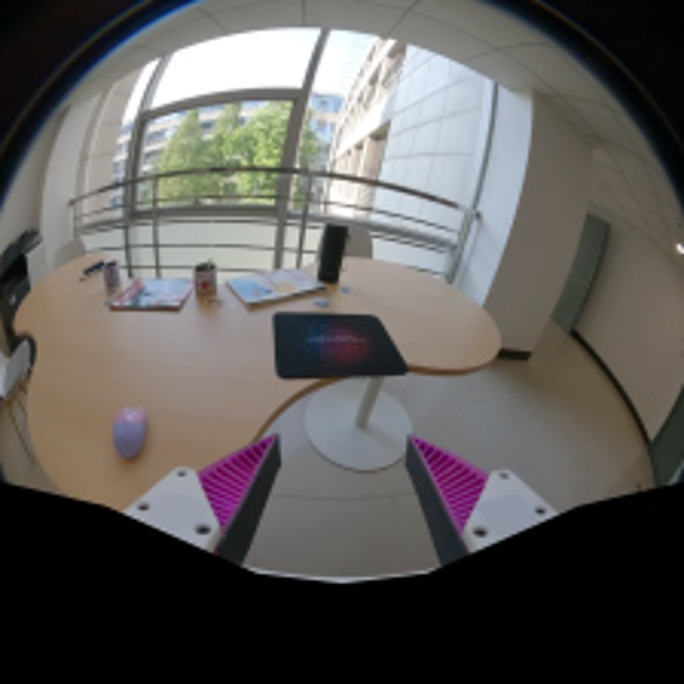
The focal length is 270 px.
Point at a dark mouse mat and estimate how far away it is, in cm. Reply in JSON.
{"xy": [340, 343], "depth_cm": 64.0}
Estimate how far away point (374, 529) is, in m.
0.902
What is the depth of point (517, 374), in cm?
203.5
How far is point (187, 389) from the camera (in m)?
0.438
